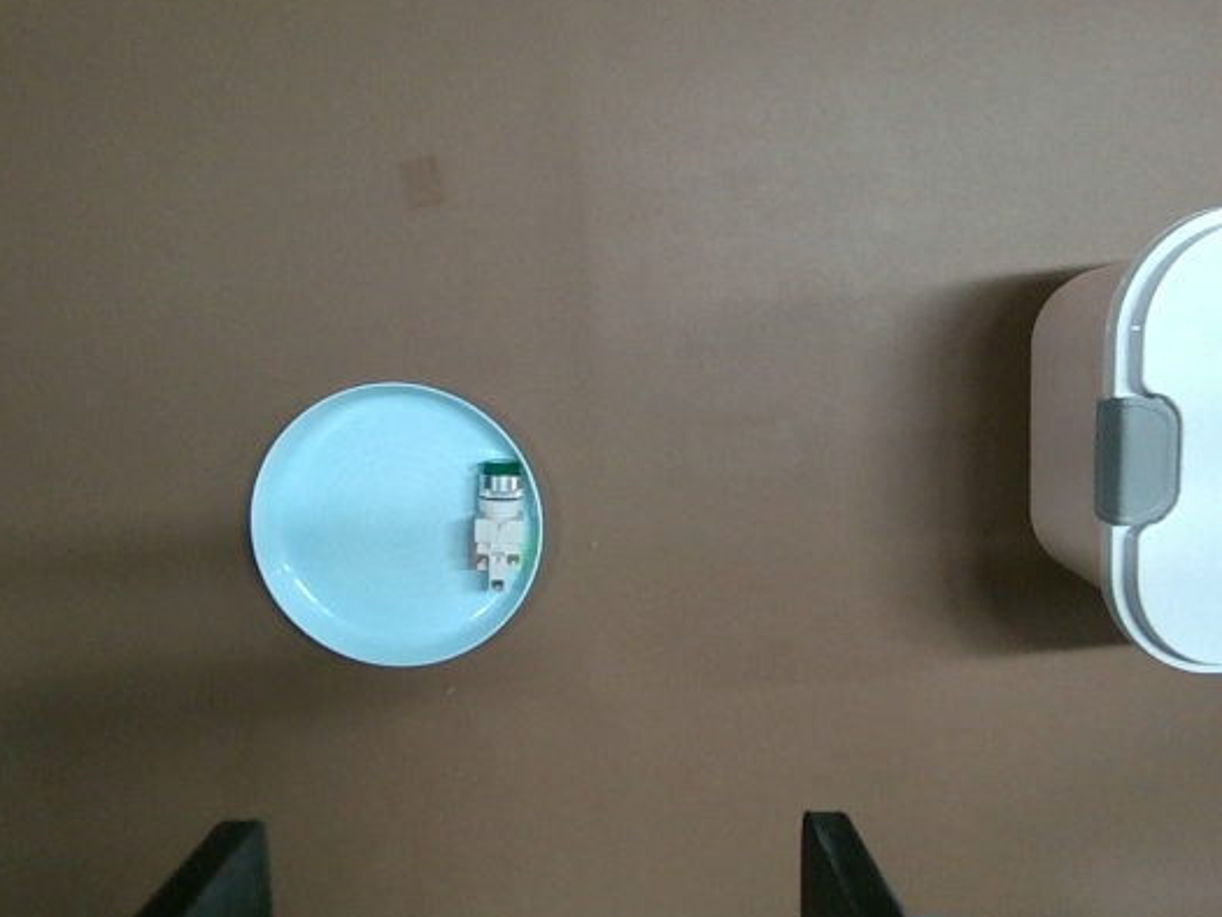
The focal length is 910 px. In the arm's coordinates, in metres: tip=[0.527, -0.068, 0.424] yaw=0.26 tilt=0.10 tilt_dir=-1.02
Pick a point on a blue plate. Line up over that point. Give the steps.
Blue plate: at (364, 496)
Where the gripper would land: (560, 470)
Offset right in the image: about -0.128 m
Offset up in the image: about -0.013 m
Image right, in the arm's axes = (cos(yaw), sin(yaw)) = (cos(0.26), sin(0.26)) = (0.966, 0.257)
Image up, in the arm's axes = (-sin(yaw), cos(yaw)) = (-0.257, 0.966)
Move = offset right * image right + offset up * image up = -0.128 * (0.966, 0.257) + (-0.013) * (-0.257, 0.966) = (-0.120, -0.045) m
Goal = tip + move = (0.527, -0.068) + (-0.120, -0.045) = (0.407, -0.113) m
Length of the move = sqrt((-0.120)^2 + (-0.045)^2) = 0.128 m
Lined up already (within 0.02 m)? 0.128 >= 0.02, so no
